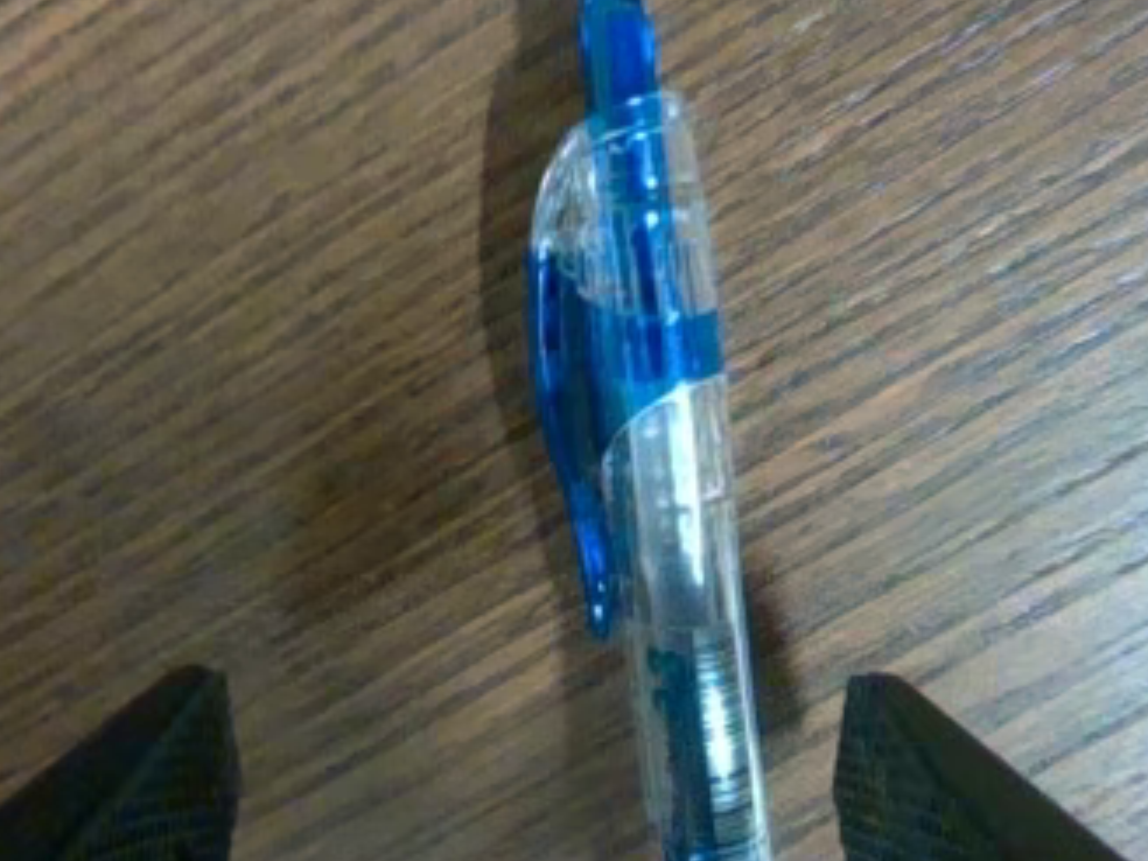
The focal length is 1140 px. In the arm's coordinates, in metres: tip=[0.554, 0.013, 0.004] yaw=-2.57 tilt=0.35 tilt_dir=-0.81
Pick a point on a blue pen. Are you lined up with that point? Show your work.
Blue pen: pixel (624, 306)
Spot straight below the gripper: (545, 672)
Offset right in the picture ~ 0.007 m
Offset up in the picture ~ 0.035 m
Picture right, in the arm's axes = (cos(yaw), sin(yaw)) = (cos(-2.57), sin(-2.57)) = (-0.841, -0.541)
Picture up, in the arm's axes = (-sin(yaw), cos(yaw)) = (0.541, -0.841)
Move = offset right * picture right + offset up * picture up = 0.007 * (-0.841, -0.541) + 0.035 * (0.541, -0.841) = (0.013, -0.033) m
Goal = tip + move = (0.554, 0.013) + (0.013, -0.033) = (0.567, -0.020) m
Distance to move = sqrt(0.013**2 + (-0.033)**2) = 0.035 m
Lined up (within 0.02 m)? 0.035 >= 0.02, so no
